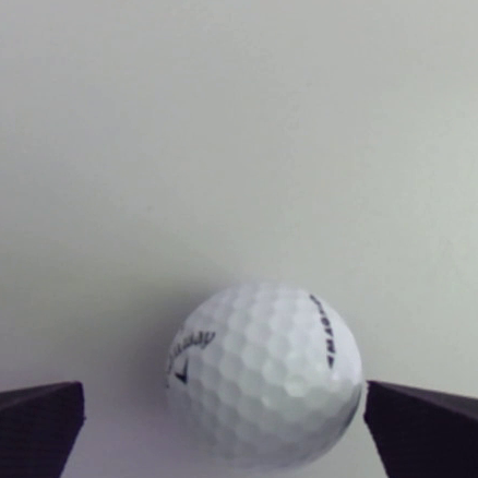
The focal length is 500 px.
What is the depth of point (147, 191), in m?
0.13
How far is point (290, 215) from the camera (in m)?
0.13
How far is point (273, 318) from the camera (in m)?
0.10
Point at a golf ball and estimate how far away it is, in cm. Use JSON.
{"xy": [263, 374], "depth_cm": 9.5}
